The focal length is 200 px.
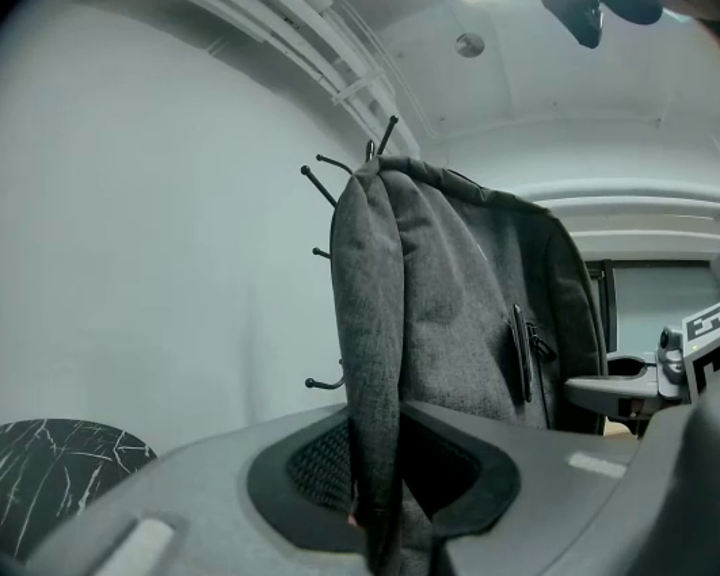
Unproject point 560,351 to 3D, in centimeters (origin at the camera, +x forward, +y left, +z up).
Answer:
(14.0, -19.5, -6.0)

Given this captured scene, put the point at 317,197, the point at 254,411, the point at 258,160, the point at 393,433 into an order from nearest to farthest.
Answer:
the point at 393,433 < the point at 254,411 < the point at 258,160 < the point at 317,197

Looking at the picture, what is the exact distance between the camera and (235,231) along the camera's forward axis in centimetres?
90.8

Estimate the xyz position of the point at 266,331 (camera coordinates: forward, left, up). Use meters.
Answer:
(0.990, 0.479, -0.215)

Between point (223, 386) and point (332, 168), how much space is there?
158.8cm

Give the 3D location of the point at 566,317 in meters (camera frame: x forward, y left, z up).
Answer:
(0.141, -0.199, -0.026)

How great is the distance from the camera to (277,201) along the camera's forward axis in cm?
110.7

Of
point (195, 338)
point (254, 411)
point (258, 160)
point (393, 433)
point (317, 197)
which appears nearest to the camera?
point (393, 433)

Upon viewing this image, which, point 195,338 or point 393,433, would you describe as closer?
point 393,433

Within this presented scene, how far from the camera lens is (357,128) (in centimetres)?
167.5

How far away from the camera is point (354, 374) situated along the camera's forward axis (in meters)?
0.089

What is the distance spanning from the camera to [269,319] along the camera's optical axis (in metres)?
1.010

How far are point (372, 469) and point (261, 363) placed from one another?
1047mm

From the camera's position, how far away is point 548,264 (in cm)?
16.3

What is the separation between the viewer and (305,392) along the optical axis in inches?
44.09

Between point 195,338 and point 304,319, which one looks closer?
point 195,338

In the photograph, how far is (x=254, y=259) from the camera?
3.211 ft

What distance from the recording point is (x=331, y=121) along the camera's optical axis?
1.482 metres

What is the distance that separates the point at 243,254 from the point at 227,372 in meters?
0.554

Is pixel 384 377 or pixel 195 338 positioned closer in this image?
pixel 384 377

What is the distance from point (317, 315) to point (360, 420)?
1.231 m

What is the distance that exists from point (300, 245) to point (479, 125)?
7.004 feet

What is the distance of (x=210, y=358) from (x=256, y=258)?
0.519m
